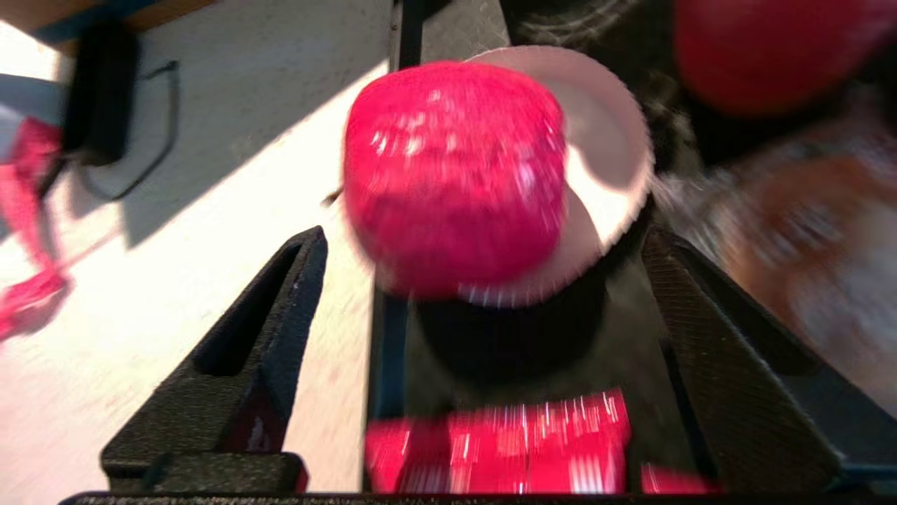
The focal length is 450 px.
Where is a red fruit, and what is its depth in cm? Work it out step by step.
Location: (456, 193)
Edge pixels: (344, 180), (563, 177)
Apparent size = sqrt((563 - 344)^2 + (180 - 177)^2) = 219 px
True size ≈ 7.0 cm
Distance from the camera = focal length * true size / apparent size = 450 * 7.0 / 219 = 14.4 cm
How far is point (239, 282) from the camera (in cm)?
25.2
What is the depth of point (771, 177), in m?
0.14
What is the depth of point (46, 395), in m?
0.28
